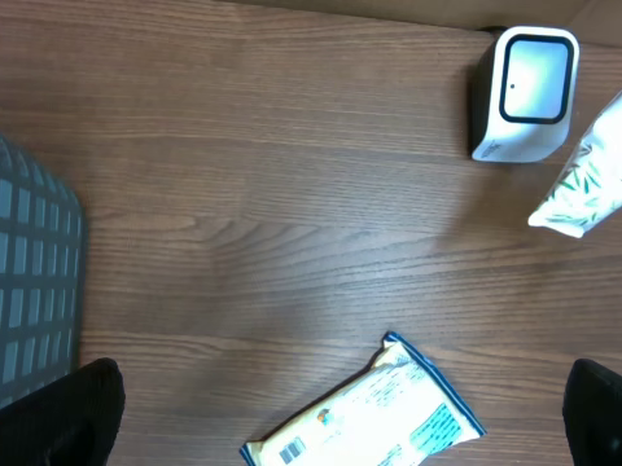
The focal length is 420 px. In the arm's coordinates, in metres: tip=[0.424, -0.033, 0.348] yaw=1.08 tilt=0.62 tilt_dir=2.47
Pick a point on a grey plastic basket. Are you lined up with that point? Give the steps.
Grey plastic basket: pixel (1, 212)
Going straight down, the gripper lands at: (293, 316)
Error right in the image ~ -0.193 m
Error up in the image ~ 0.071 m
Image right, in the arm's axes = (cos(yaw), sin(yaw)) = (cos(1.08), sin(1.08)) = (0.471, 0.882)
Image up, in the arm's axes = (-sin(yaw), cos(yaw)) = (-0.882, 0.471)
Move = error right * image right + error up * image up = -0.193 * (0.471, 0.882) + 0.071 * (-0.882, 0.471) = (-0.154, -0.137) m
Target = tip + move = (0.424, -0.033) + (-0.154, -0.137) = (0.270, -0.170) m
Length of the move = sqrt((-0.154)**2 + (-0.137)**2) = 0.206 m
Lined up (within 0.02 m)? 0.206 >= 0.02, so no
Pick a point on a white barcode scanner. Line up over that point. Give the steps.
White barcode scanner: pixel (525, 71)
Going straight down, the gripper lands at: (293, 316)
Error right in the image ~ 0.221 m
Error up in the image ~ 0.243 m
Image right, in the arm's axes = (cos(yaw), sin(yaw)) = (cos(1.08), sin(1.08)) = (0.471, 0.882)
Image up, in the arm's axes = (-sin(yaw), cos(yaw)) = (-0.882, 0.471)
Move = error right * image right + error up * image up = 0.221 * (0.471, 0.882) + 0.243 * (-0.882, 0.471) = (-0.110, 0.309) m
Target = tip + move = (0.424, -0.033) + (-0.110, 0.309) = (0.314, 0.276) m
Length of the move = sqrt((-0.110)**2 + 0.309**2) = 0.328 m
Lined up before moving (within 0.02 m)? 0.328 >= 0.02, so no
